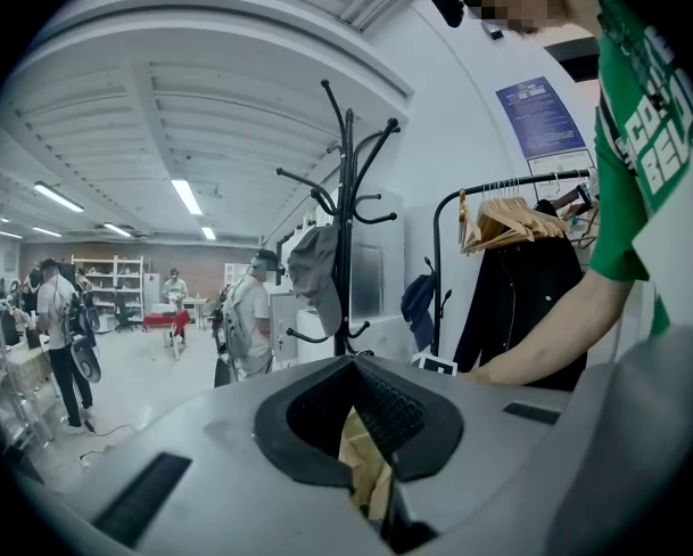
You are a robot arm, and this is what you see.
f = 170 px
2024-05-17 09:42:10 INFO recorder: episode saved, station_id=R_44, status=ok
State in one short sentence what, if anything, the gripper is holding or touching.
There doesn't appear to be anything held in the gripper.
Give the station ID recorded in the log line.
The station ID is R_44.
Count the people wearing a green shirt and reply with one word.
One
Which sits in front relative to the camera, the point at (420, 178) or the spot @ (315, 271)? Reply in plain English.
The spot @ (315, 271) is in front.
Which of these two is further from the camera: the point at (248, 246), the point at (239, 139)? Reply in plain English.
It's the point at (248, 246).
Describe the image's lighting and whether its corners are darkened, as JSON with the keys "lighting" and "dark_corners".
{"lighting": "bright indoor", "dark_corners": true}
